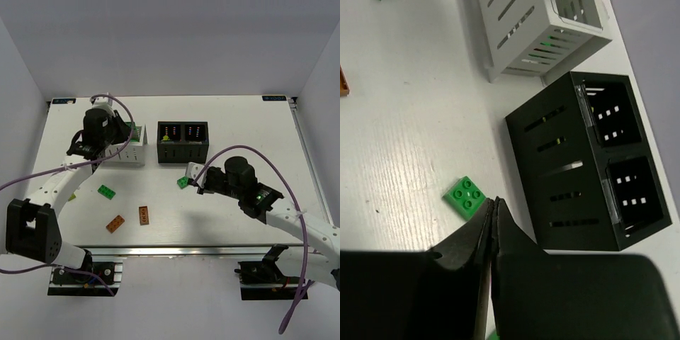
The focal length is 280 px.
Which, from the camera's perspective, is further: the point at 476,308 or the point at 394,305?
the point at 476,308

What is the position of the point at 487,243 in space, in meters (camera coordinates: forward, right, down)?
(0.089, -0.007, 0.024)

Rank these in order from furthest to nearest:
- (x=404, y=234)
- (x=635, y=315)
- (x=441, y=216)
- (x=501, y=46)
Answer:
(x=501, y=46) → (x=441, y=216) → (x=404, y=234) → (x=635, y=315)

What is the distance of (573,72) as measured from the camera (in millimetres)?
289

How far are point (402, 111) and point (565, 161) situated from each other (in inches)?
7.59

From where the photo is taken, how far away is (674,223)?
0.57 meters

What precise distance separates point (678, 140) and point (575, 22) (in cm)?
38.0

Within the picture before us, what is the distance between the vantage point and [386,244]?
0.28 meters

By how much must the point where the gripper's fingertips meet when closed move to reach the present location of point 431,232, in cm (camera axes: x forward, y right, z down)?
(15.4, -7.8, 5.0)

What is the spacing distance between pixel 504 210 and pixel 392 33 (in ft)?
1.01

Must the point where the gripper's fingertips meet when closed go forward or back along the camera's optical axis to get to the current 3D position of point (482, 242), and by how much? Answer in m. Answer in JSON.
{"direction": "back", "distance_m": 0.061}

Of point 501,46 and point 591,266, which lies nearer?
point 591,266

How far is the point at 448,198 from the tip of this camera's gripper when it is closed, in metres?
0.17

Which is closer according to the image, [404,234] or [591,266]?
[591,266]

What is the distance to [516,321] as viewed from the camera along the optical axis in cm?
2.9

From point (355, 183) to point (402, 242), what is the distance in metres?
0.08

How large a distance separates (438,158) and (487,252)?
10.14 inches

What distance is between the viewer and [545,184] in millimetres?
343

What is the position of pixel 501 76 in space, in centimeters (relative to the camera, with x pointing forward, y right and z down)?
(40.5, -1.3, -13.7)

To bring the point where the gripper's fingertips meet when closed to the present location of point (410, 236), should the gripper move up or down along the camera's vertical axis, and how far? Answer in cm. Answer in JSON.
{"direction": "down", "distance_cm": 5.1}

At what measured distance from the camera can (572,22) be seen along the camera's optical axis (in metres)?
0.30

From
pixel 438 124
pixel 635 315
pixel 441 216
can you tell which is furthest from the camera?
pixel 438 124

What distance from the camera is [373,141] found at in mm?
291

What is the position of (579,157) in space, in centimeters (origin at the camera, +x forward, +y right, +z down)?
(29.3, 7.3, -1.3)

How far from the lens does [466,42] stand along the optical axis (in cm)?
38.6

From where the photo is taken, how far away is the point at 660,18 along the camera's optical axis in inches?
21.68

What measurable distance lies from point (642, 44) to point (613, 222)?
479mm
